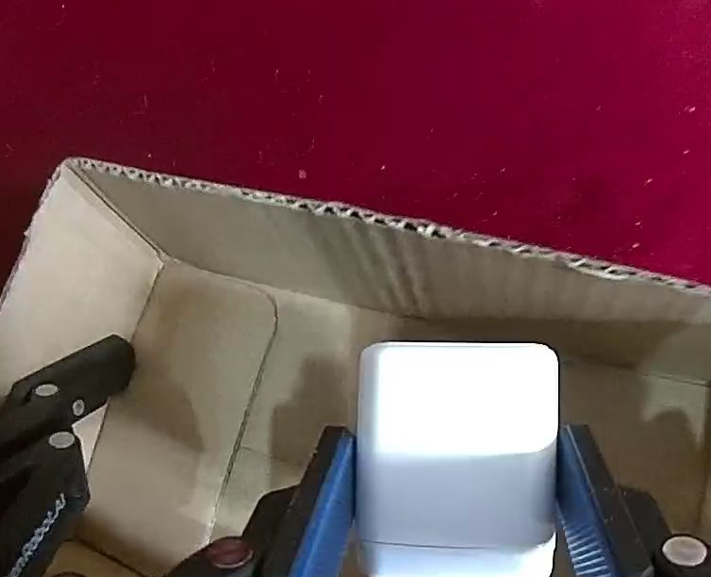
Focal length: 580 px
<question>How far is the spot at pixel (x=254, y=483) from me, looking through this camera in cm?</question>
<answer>Approximately 17.6 cm.</answer>
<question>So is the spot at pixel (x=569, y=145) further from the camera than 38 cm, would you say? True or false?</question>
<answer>False.</answer>
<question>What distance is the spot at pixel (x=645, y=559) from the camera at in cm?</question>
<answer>Approximately 6.8 cm.</answer>
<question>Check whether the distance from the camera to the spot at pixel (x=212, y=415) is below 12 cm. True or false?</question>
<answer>False.</answer>
